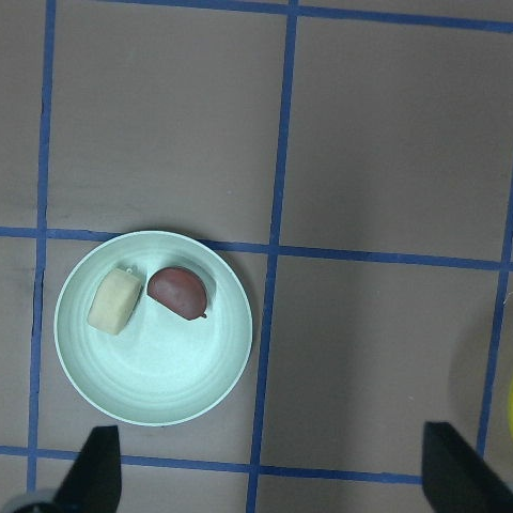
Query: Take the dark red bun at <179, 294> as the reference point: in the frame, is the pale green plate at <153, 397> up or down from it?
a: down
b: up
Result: a
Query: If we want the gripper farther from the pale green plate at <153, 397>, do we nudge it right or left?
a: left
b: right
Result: b
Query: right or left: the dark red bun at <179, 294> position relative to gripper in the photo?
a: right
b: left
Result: b
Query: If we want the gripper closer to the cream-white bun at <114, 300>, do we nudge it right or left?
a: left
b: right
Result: a
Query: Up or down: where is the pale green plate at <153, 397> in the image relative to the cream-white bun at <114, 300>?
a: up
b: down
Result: b
